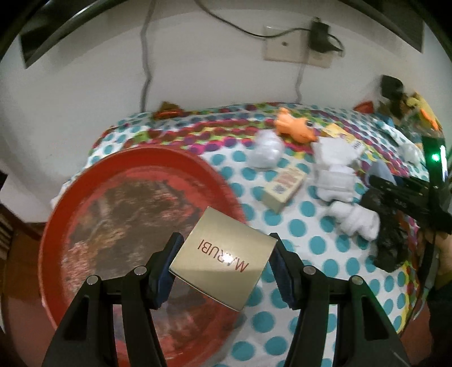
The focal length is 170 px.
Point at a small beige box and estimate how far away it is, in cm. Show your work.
Pixel: (285, 185)
Edges: (273, 179), (293, 194)
Size in the image = √((293 − 273)² + (194 − 179)²) = 25 px
True size ≈ 3.0 cm
Distance from the camera = focal length × true size / size in the image = 170 × 3.0 / 25 = 20.4 cm
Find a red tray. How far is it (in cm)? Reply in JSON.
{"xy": [85, 203], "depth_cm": 23.9}
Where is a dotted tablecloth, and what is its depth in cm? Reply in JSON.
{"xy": [305, 226], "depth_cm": 20.0}
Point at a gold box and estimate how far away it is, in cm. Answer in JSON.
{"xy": [223, 257], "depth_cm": 8.3}
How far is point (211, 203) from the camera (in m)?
0.227
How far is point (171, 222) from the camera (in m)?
0.214
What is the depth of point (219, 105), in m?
0.381
